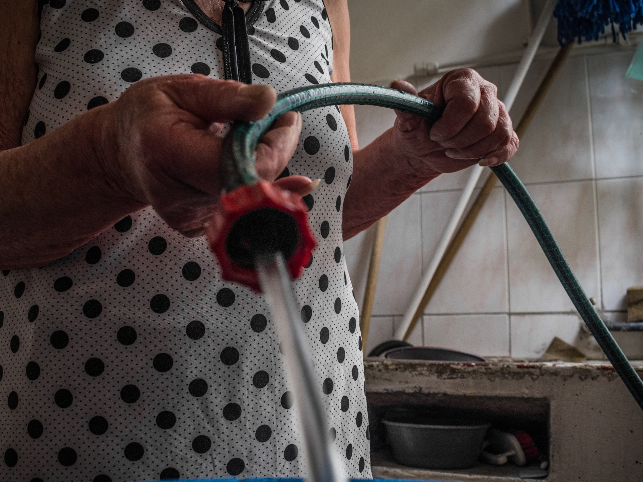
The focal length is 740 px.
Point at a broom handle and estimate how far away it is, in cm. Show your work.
Pixel: (488, 187)
Opposite edges: (406, 339), (570, 43)
Size in pixels = √((570 - 406)² + (339 - 43)²) = 338 px
True size ≈ 85.0 cm
Depth = focal length × true size / size in pixels = 740 × 85.0 / 338 = 186.1 cm
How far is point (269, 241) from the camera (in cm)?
49.8
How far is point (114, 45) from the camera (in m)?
0.731
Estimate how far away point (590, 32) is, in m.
1.734
